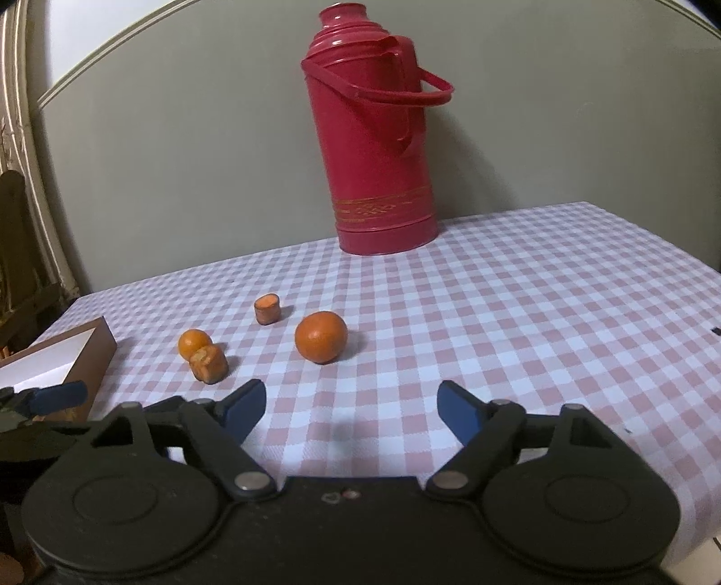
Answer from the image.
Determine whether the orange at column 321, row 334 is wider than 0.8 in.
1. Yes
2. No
1.
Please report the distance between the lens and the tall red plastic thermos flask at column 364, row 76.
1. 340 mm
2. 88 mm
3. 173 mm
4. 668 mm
1.
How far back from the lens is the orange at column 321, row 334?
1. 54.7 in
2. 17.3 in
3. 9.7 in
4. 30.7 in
3.
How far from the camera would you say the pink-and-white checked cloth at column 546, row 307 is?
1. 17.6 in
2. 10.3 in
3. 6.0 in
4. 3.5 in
2.
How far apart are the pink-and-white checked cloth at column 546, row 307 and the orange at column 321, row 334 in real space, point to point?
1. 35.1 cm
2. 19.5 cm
2.
